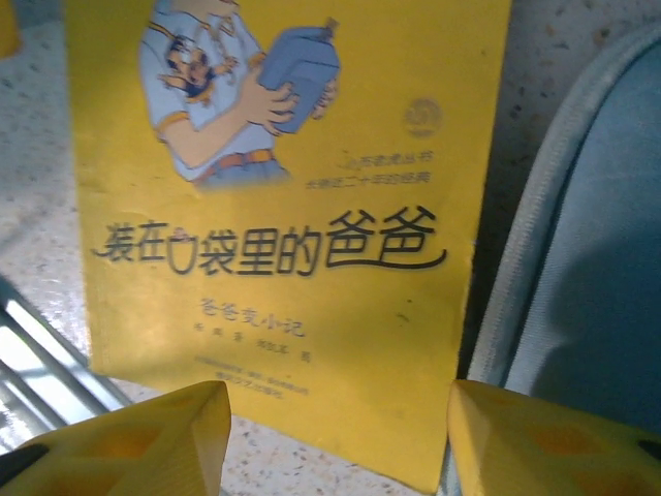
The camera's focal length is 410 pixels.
Input: What distance is the grey pouch seen at (589,258) from the camera at? Write numbers in words.
Output: Nine centimetres.
Input: Depth comparison between point (42,20) and point (245,56): which is farther?
Output: Point (42,20).
Input: At what distance from the camera does point (64,279) appear? Write numbers in words.
Output: Eighteen centimetres.
Input: camera to point (61,207) distance pls
Write numbers in words.
Output: Seventeen centimetres.
Input: How much distance separates the camera from point (22,249)? Write numbers in words.
Output: Nineteen centimetres.
Input: how far is point (42,20) from the grey pouch seen at (589,258) in real life
Write numbers in words.
Output: Twenty centimetres.
